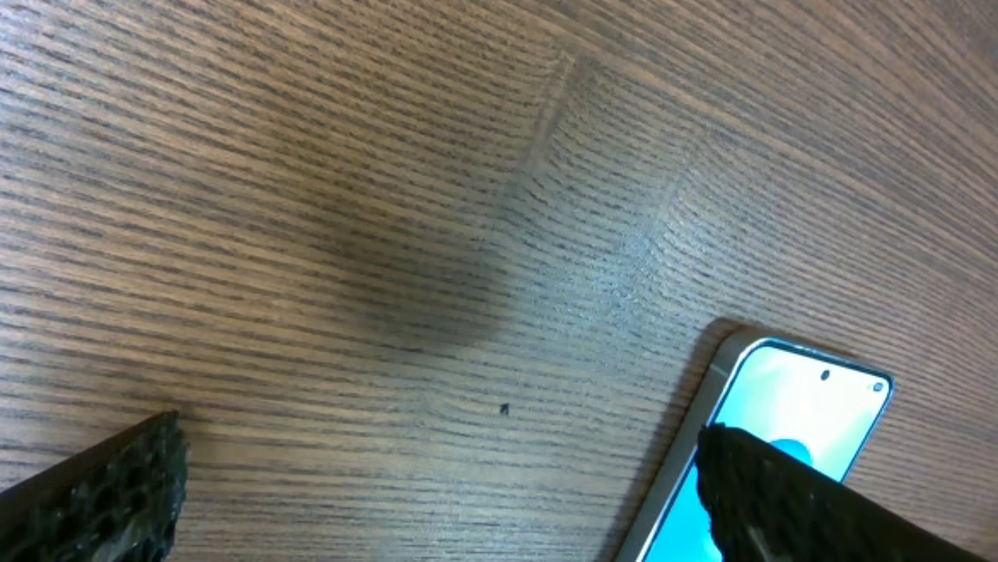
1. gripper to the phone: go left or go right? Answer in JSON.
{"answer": "right"}
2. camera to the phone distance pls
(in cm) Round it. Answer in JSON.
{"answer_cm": 15}
